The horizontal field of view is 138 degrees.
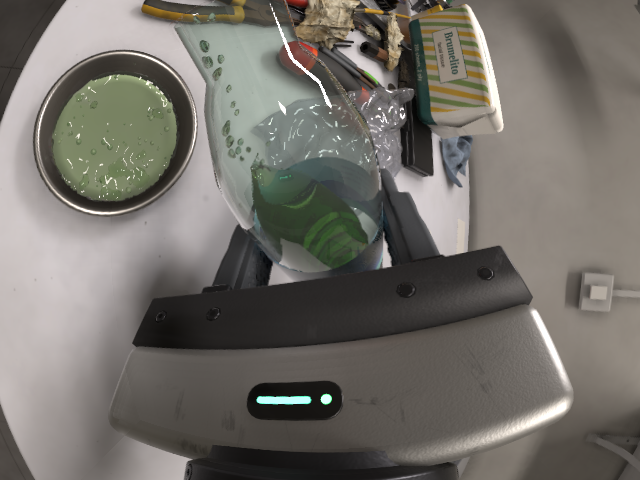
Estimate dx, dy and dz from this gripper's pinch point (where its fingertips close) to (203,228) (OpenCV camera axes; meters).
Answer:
(-0.085, 0.018, 0.025)

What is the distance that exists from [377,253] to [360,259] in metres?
0.018

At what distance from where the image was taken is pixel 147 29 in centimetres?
12.5

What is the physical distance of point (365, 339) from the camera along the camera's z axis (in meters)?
0.053

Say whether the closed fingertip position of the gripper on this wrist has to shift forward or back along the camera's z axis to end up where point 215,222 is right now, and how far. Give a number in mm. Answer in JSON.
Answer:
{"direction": "forward", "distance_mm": 32}

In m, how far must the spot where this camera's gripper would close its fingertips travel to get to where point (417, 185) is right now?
0.297

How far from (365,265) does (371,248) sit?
0.41 inches

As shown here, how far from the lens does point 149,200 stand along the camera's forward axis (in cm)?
13.1

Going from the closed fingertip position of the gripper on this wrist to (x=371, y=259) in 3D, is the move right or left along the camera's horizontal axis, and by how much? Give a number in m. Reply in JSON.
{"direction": "right", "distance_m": 0.020}

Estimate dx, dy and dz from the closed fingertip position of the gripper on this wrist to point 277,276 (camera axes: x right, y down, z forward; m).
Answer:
(-0.038, 0.057, 0.071)

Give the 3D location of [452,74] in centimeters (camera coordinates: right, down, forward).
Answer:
(18.9, -23.7, 29.7)

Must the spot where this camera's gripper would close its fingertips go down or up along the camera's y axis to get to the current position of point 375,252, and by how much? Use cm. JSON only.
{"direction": "down", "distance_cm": 3.1}

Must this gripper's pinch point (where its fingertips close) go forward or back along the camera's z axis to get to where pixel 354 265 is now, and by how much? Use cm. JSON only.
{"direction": "back", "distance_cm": 4.8}

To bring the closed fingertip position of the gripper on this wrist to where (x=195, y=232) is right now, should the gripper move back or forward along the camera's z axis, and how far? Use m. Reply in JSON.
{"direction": "forward", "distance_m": 0.021}

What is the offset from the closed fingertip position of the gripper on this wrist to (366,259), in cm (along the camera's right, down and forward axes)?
(1.7, 3.4, -4.3)

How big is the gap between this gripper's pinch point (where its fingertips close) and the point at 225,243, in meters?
0.086

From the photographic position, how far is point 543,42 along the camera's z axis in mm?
442

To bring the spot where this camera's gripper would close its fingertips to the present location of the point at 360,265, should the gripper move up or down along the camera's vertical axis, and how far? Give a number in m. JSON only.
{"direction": "down", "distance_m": 0.036}

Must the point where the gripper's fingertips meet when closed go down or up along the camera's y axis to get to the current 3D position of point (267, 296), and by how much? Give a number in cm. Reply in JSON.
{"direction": "down", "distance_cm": 4.1}

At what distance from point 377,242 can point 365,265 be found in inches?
0.44
